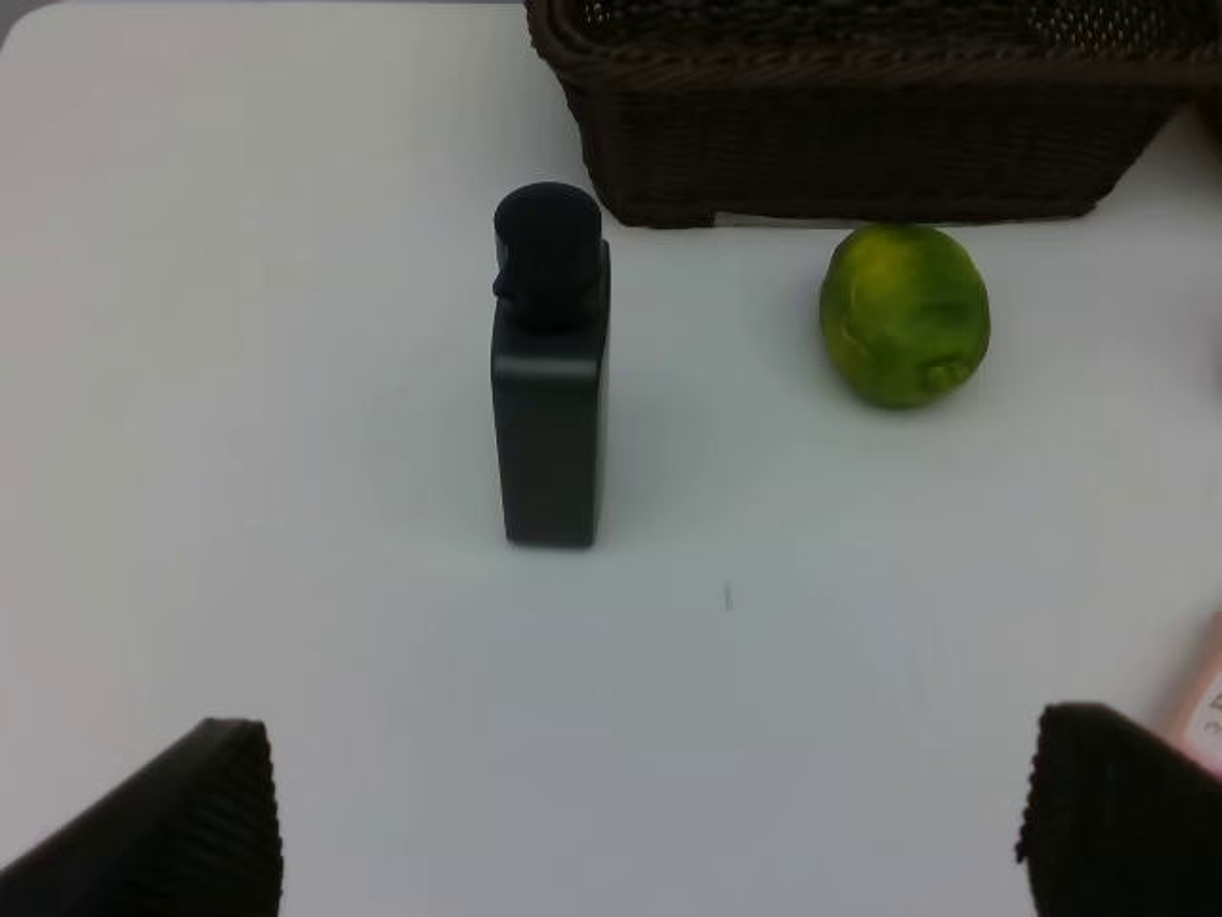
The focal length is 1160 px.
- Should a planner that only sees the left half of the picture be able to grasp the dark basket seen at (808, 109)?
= no
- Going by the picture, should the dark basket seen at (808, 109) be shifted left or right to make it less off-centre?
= left
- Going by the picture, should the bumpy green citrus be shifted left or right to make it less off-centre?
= left
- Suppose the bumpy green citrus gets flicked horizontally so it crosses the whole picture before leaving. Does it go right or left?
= left
